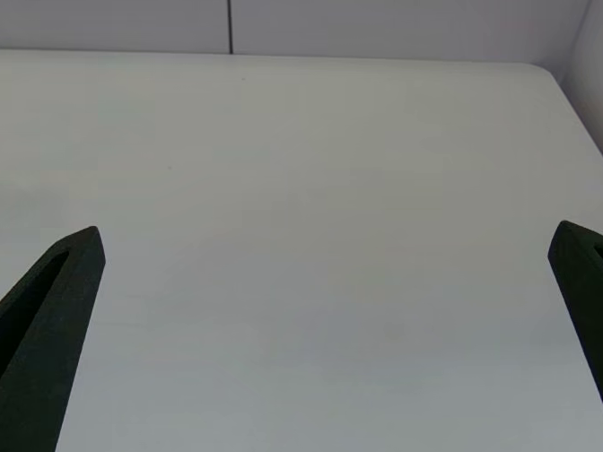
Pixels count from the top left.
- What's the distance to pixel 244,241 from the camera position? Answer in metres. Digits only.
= 0.442
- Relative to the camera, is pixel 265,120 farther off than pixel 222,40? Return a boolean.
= False
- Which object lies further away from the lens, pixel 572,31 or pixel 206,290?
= pixel 572,31
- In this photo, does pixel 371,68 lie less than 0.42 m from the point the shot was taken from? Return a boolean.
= False
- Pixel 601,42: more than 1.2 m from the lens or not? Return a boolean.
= False
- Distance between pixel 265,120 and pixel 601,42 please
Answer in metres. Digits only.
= 0.361
